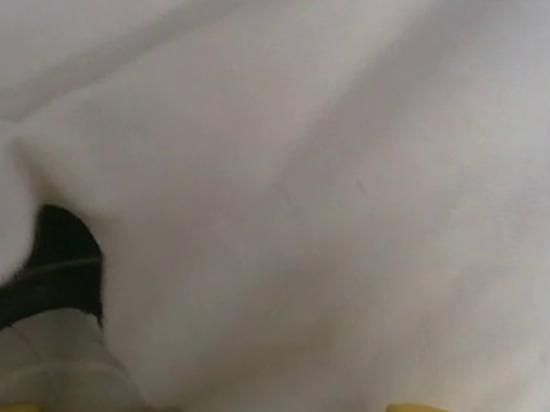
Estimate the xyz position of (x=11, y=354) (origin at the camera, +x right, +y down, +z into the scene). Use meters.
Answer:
(-0.038, 0.022, 0.087)

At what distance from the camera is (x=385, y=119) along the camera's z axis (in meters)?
0.12

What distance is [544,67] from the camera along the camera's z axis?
5.15 inches

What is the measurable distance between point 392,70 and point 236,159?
34 mm

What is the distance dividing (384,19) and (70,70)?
56 millimetres

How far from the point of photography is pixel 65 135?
0.289 ft

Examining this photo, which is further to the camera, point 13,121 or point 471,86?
point 471,86

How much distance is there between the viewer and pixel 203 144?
99 millimetres

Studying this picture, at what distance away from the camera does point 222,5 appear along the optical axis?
0.324 feet

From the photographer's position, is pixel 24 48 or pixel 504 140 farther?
pixel 504 140

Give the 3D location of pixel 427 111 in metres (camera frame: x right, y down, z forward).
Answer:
(0.028, -0.017, 0.119)

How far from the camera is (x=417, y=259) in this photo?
0.12m

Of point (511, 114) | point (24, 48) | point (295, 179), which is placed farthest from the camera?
point (511, 114)

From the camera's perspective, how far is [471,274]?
0.13 meters

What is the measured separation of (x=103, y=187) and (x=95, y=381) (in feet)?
0.10

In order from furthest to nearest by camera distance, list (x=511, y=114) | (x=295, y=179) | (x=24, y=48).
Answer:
1. (x=511, y=114)
2. (x=295, y=179)
3. (x=24, y=48)

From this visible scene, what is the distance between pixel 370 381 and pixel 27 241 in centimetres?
6.6

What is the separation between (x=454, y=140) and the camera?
122 mm

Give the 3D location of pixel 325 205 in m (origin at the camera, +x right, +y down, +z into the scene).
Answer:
(0.009, 0.000, 0.111)

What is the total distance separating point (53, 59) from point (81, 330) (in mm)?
41

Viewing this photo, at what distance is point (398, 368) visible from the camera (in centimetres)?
11.9

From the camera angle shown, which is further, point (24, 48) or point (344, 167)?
point (344, 167)
